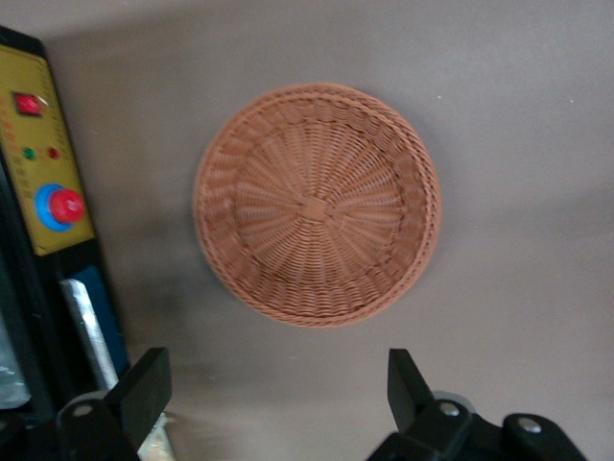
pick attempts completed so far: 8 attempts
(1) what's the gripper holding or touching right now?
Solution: it isn't holding anything.
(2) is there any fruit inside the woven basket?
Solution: no, it's empty
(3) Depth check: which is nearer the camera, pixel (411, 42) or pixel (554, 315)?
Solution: It looks like pixel (411, 42) is nearer.
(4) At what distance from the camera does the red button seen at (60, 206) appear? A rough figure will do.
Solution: It's 18 inches away.
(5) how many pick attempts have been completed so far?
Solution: 8 attempts
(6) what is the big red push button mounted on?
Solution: a yellow panel
